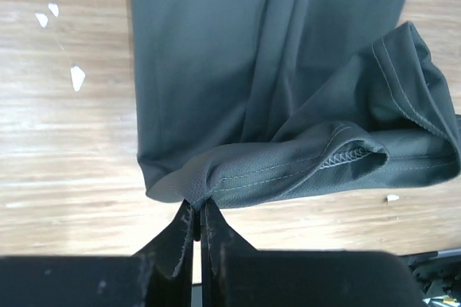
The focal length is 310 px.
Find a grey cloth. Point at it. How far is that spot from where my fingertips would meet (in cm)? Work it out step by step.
Where the fingertips would meet: at (199, 202), depth ≈ 14.9 cm
Grey cloth: at (283, 90), depth ≈ 25.0 cm
Forward = object depth − fingertip depth = 25.0 − 14.9 = 10.1 cm
Right of the fingertips ≈ 6.4 cm
Down from the fingertips ≈ -7.7 cm
Total distance = √(forward² + right² + down²) = √(10.1² + 6.4² + (-7.7)²) = 14.2 cm
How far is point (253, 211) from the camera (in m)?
0.316
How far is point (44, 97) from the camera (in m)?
0.224
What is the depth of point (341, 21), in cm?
24.6
